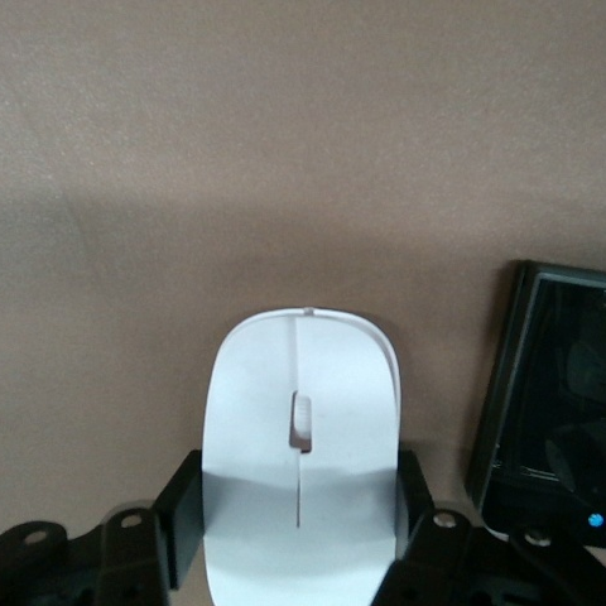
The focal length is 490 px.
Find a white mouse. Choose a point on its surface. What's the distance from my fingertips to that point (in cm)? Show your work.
Where the fingertips would meet: pixel (301, 493), depth ≈ 16.4 cm
White mouse: pixel (304, 397), depth ≈ 13.9 cm
Ahead = object depth - fingertip depth = 13.9 - 16.4 = -2.5 cm
Right of the fingertips ≈ 0.3 cm
Down from the fingertips ≈ -3.7 cm
Distance = √(ahead² + right² + down²) = √((-2.5)² + 0.3² + (-3.7)²) = 4.5 cm
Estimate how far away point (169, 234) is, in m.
0.144
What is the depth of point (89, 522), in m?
0.163
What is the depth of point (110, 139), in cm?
13.9
